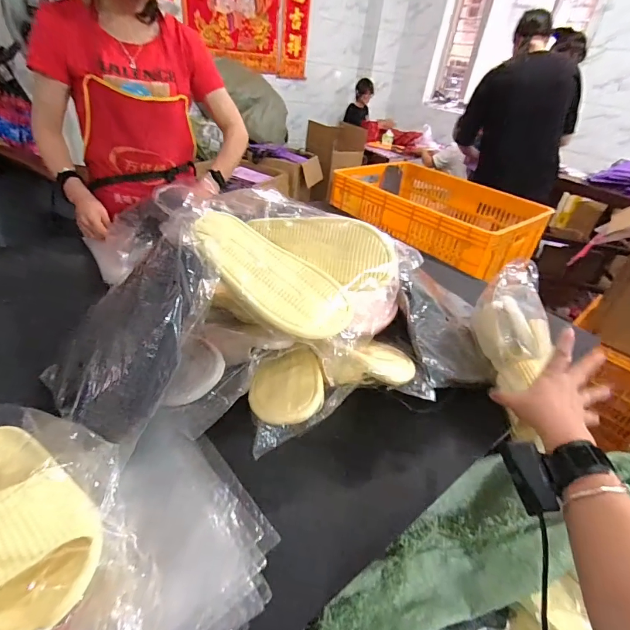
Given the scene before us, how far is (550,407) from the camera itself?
443 millimetres

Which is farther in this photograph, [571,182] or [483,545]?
[571,182]

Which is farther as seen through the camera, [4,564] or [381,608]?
[381,608]

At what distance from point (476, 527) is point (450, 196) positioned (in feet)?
4.158

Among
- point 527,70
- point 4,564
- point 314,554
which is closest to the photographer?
point 4,564

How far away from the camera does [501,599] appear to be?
0.606 meters

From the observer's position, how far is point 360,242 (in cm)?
54.5

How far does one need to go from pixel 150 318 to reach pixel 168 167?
683 mm

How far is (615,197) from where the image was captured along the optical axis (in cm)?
196.5

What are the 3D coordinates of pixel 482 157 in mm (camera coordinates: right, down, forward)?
(922, -867, 2037)

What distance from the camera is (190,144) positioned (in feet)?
3.396

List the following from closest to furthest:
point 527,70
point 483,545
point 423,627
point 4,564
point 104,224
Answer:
point 4,564
point 423,627
point 483,545
point 104,224
point 527,70

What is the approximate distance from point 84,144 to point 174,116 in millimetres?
247

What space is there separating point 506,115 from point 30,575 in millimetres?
2293

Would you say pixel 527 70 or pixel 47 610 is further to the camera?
pixel 527 70

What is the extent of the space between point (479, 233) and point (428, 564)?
81.6cm

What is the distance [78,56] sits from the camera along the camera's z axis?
85.4 cm

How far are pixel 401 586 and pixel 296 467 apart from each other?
301 millimetres

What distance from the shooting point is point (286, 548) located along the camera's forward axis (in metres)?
0.459

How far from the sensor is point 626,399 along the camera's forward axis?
4.739 ft

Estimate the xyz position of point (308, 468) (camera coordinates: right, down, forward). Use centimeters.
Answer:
(-0.8, 20.6, 49.9)

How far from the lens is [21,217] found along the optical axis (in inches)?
52.80

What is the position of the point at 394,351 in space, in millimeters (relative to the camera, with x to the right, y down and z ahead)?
(122, 55, 568)
